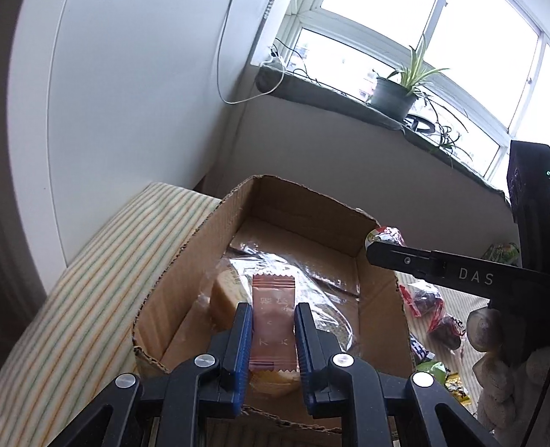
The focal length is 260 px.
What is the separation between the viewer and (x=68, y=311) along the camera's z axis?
0.150 m

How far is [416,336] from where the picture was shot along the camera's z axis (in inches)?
10.30

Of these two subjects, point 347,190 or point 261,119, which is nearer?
point 261,119

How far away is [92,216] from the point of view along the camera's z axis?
222 mm

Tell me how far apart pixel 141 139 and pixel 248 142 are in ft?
1.609

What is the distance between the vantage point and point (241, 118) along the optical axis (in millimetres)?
703

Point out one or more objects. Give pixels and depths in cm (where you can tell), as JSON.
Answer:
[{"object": "potted plant", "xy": [394, 91], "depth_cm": 67.4}, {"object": "clear-wrapped bread pack", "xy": [223, 296]}, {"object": "open cardboard box", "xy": [176, 275], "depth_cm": 16.0}, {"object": "small pink snack packet", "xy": [272, 322], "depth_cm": 11.7}]

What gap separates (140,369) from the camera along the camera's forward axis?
0.342 ft

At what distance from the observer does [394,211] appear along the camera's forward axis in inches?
31.53

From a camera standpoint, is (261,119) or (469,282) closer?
(469,282)

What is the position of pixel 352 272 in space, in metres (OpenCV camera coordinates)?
(0.097, 0.060, 0.312)

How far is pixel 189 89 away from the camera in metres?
0.356

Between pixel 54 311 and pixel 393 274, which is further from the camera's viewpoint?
pixel 393 274

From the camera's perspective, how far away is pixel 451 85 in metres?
1.170

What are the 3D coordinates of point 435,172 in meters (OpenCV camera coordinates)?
(0.510, -0.170, 0.716)

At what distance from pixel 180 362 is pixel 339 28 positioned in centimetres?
155.5

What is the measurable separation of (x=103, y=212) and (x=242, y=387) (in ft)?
0.836

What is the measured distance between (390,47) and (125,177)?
4.957ft
